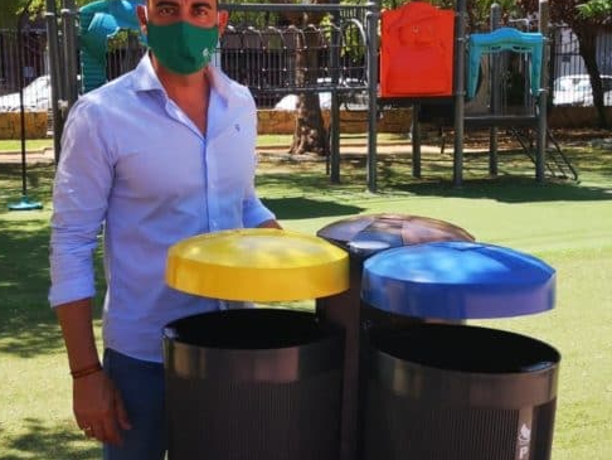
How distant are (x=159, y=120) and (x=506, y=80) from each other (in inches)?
575

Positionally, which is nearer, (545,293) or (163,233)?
(545,293)

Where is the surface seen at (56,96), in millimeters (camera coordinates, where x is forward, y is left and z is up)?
(11481, 2705, 1445)

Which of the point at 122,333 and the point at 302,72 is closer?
the point at 122,333

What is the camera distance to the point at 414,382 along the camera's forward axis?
2.13 metres

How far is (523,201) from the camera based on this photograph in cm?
1272

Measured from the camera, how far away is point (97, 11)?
10880 millimetres

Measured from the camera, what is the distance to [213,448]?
2239 millimetres

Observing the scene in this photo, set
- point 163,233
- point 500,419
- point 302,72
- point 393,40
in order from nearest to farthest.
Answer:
point 500,419 < point 163,233 < point 393,40 < point 302,72

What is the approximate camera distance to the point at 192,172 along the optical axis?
256 centimetres

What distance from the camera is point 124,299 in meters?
2.59

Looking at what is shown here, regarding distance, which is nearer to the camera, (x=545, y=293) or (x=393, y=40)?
(x=545, y=293)

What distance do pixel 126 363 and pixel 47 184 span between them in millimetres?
12665

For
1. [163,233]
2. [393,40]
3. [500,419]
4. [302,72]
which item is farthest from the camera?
[302,72]

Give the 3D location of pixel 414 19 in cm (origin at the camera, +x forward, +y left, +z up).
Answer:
(1390, -143, 277)

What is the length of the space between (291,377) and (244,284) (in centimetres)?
22

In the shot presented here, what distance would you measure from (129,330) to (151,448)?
0.30 m

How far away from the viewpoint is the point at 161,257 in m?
2.56

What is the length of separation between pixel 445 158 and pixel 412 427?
16.7 m

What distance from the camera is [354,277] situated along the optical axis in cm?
247

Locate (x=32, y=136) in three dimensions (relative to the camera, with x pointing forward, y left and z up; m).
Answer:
(24.02, 6.20, 2.11)

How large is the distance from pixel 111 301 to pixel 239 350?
1.95 feet

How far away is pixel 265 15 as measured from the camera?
2065cm
